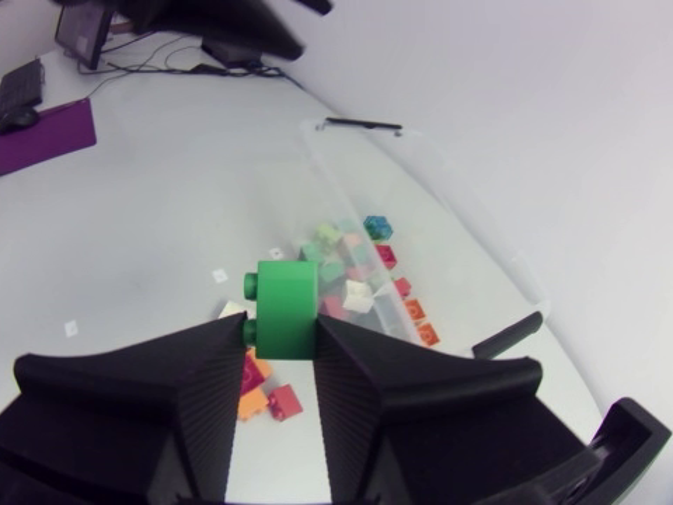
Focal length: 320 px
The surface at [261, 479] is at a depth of 24.7 centimetres.
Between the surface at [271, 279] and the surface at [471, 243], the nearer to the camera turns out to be the surface at [271, 279].
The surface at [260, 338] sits 9.7 centimetres from the camera.
